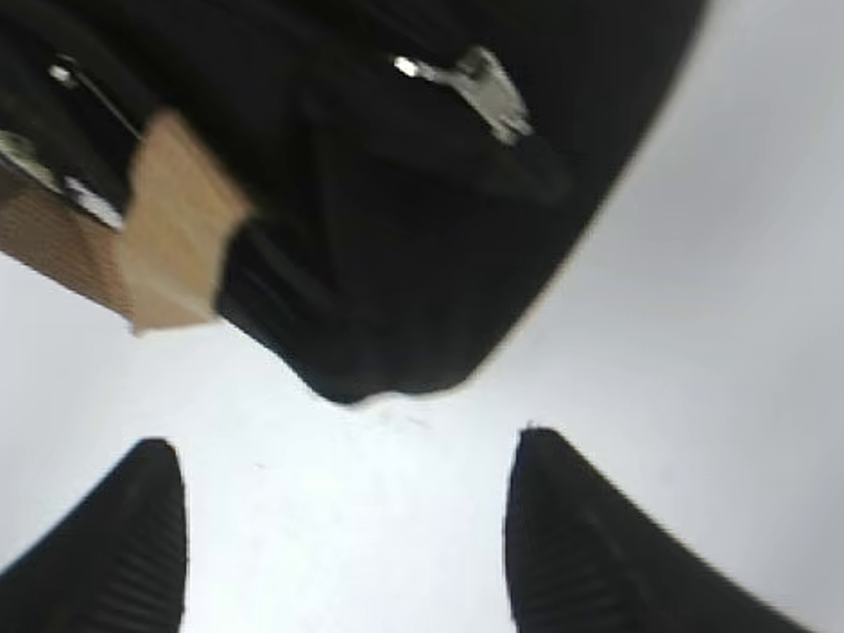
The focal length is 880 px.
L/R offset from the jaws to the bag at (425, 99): 3.1cm right.
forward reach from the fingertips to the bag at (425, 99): 20.4cm.
